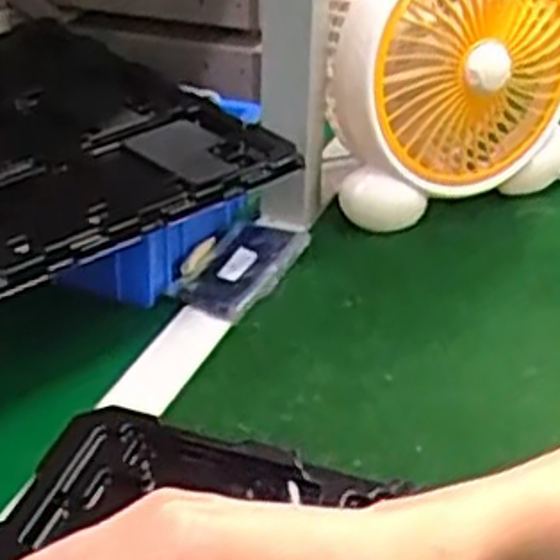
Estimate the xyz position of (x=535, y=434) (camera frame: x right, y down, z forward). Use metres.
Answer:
(0.154, 0.093, 0.664)

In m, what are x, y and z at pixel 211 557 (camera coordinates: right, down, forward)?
(-0.021, 0.082, 0.320)

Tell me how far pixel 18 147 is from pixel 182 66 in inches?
8.50

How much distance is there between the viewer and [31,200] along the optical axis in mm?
697

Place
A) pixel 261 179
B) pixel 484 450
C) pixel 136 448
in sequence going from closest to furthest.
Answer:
pixel 136 448
pixel 484 450
pixel 261 179

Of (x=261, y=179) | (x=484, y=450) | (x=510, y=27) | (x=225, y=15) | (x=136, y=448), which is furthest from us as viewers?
(x=225, y=15)

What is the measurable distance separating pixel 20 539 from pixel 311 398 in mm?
248

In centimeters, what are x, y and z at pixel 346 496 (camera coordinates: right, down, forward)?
(3.1, 10.1, 50.7)

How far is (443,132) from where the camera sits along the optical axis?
846mm

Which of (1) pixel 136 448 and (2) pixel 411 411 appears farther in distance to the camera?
(2) pixel 411 411

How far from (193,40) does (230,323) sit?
0.313 metres

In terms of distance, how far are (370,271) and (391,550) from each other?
46.5 cm

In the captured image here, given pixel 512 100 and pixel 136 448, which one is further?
pixel 512 100

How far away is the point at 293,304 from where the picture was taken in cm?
76.6

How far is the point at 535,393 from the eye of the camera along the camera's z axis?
0.686m

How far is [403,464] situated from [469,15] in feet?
1.197

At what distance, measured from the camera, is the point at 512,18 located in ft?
2.724

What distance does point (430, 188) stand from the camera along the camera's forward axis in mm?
861

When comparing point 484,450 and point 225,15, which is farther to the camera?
point 225,15

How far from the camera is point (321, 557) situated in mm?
336

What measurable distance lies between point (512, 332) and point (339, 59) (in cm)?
23.8

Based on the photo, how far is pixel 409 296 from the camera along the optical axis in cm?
78.6

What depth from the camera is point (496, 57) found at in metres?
0.809
